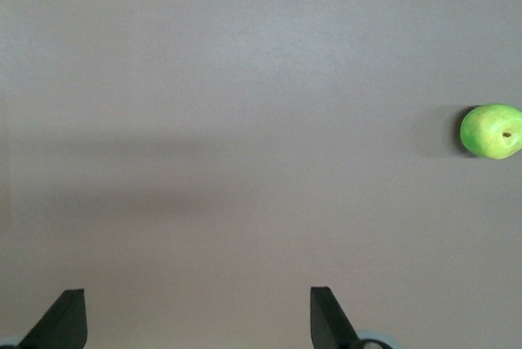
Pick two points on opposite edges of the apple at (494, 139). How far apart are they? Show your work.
Real size ≈ 7.9 cm
Opposite edges: (494, 104), (494, 159)
Size in the image = 159 - 104 = 55 px
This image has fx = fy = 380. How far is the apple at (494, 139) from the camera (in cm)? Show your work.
Distance = focal length × real size / size in the image = 380 × 7.9 / 55 = 54.6 cm
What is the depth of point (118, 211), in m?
0.63
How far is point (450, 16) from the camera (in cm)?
56.7
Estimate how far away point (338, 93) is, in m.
0.59
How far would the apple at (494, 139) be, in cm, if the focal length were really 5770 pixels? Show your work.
Distance = focal length × real size / size in the image = 5770 × 7.9 / 55 = 828.8 cm
